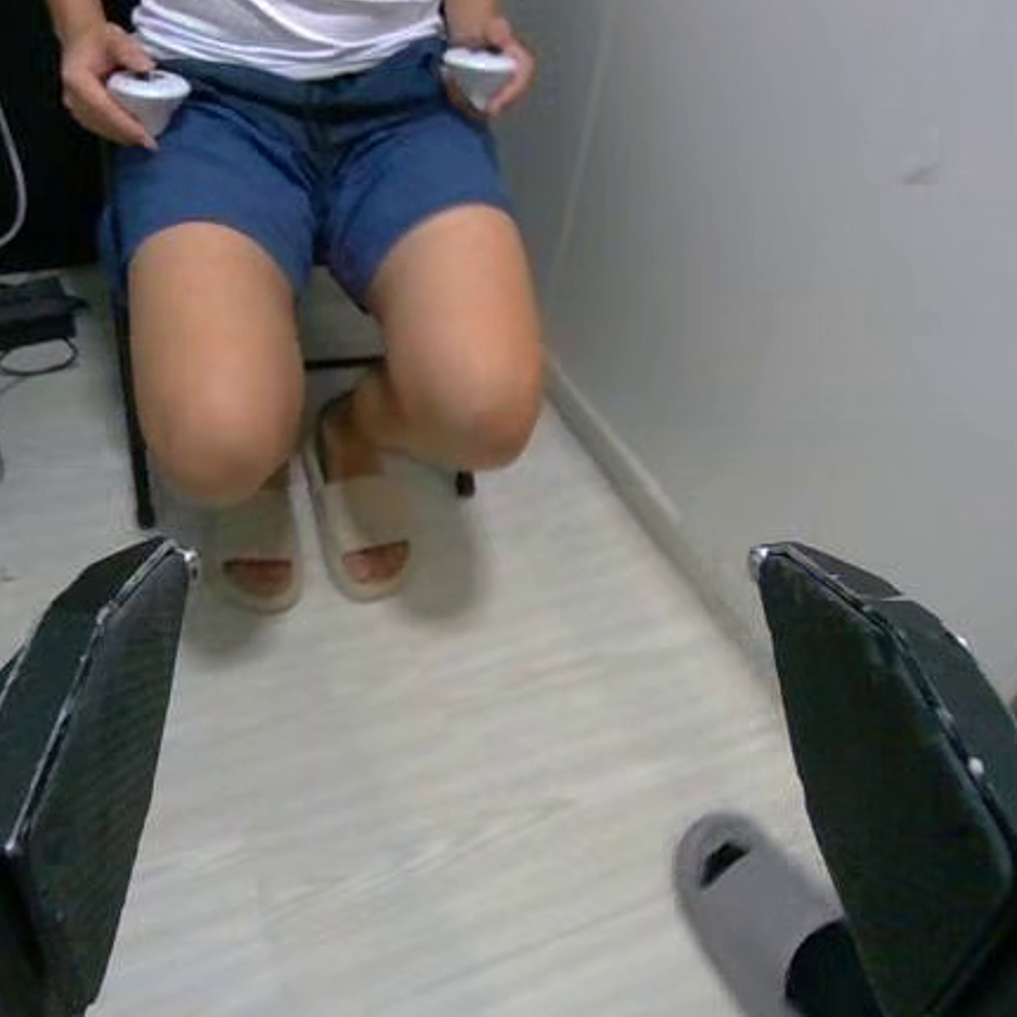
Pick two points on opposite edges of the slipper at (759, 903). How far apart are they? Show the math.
Real span ≈ 12.0 cm
Endpoints: (710, 959), (795, 863)
Apparent span = √((795 − 710)² + (959 − 863)²) = 128 px
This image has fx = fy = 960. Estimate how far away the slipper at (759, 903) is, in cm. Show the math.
Depth = focal length × real span / apparent span = 960 × 12.0 / 128 = 90.0 cm
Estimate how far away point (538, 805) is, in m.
0.96
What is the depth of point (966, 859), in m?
0.07
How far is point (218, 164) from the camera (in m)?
0.85
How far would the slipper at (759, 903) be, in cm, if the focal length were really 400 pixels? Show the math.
Depth = focal length × real span / apparent span = 400 × 12.0 / 128 = 37.5 cm
